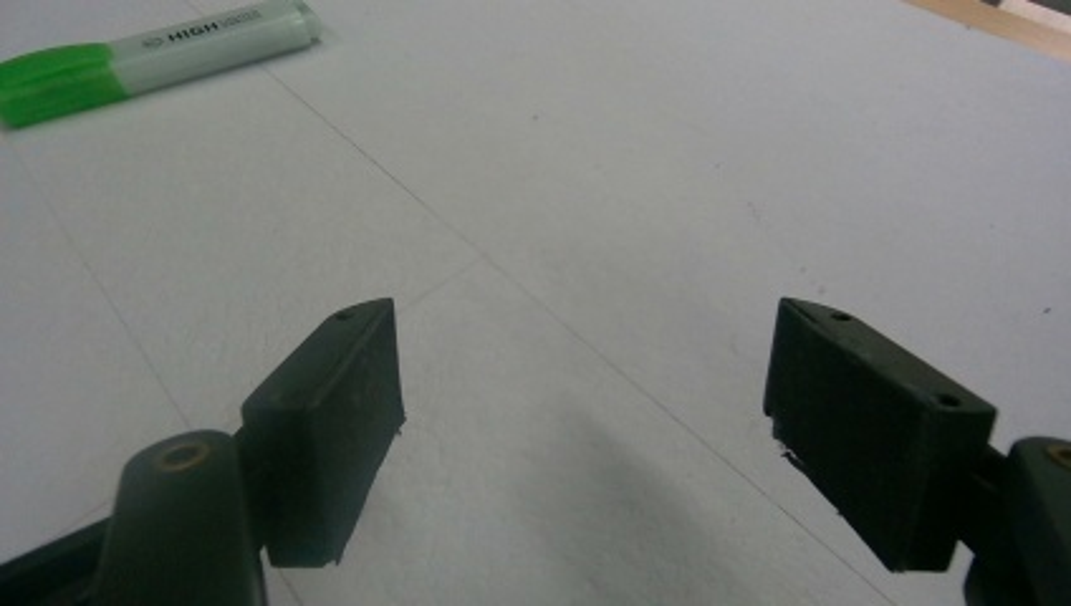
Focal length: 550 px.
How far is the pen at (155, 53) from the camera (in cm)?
21.8
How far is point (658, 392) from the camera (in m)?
0.15
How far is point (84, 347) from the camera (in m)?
0.15
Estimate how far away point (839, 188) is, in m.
0.21
